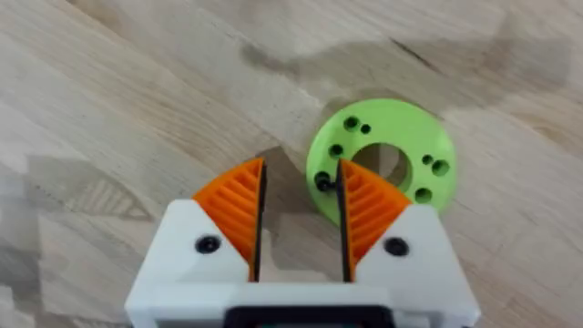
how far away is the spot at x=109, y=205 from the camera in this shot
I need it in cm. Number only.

25.6

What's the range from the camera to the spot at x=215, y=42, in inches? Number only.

8.9

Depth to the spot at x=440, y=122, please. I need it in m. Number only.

0.213

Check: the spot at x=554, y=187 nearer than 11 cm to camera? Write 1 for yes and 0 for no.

0

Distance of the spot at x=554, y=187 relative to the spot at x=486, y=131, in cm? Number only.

5.5

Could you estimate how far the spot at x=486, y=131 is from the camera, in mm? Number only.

210

